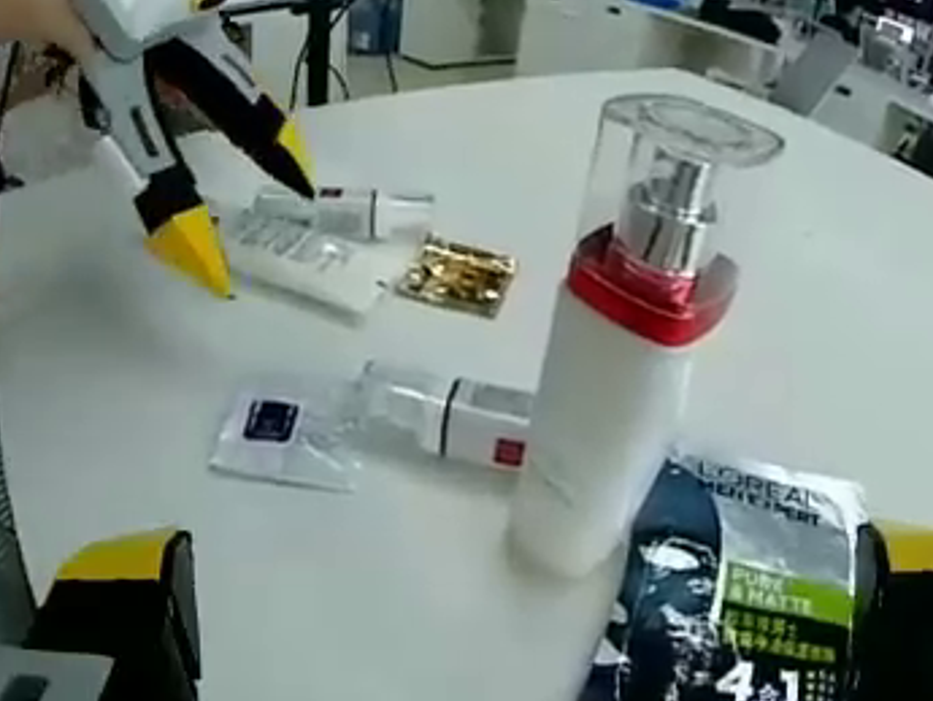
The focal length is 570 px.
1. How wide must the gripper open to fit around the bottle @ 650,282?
36mm
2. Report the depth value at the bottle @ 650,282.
129mm
